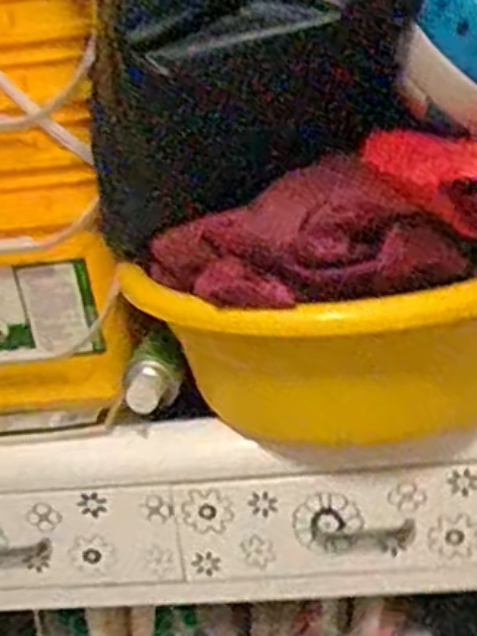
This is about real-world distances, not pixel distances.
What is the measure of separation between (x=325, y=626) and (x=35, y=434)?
1.281ft

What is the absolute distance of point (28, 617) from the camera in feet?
3.324

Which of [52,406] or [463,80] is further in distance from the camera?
[52,406]

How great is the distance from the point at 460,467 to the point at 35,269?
1.555 ft

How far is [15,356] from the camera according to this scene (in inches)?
35.96

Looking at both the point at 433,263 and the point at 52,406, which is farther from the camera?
the point at 52,406

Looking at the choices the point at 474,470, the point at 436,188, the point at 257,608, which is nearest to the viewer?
the point at 436,188

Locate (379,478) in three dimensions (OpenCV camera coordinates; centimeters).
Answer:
(13.9, 15.7, 85.8)

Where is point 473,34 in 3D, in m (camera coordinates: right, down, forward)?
(0.195, -0.235, 0.707)

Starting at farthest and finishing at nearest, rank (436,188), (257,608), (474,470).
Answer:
(257,608) > (474,470) > (436,188)

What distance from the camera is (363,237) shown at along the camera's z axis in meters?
0.691

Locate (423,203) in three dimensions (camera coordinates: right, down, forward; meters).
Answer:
(0.149, -0.092, 0.691)

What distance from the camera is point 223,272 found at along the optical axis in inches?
28.28

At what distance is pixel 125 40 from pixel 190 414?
38.1 cm

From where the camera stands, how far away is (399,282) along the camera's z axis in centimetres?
72.2

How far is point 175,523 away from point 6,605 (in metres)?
0.229

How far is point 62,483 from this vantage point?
89.5 centimetres

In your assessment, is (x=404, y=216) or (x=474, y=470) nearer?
(x=404, y=216)

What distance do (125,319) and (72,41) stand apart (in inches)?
11.40

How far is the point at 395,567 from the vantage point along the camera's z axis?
0.893 m

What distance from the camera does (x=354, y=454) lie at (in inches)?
33.67

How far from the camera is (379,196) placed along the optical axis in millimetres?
691

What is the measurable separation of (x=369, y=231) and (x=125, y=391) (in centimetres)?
33.7
